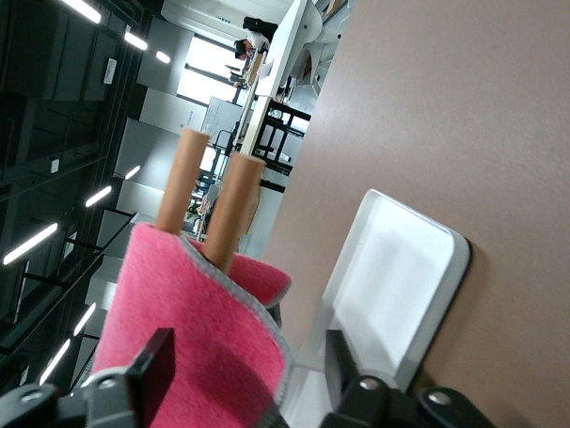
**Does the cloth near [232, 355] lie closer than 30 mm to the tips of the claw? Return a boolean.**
True

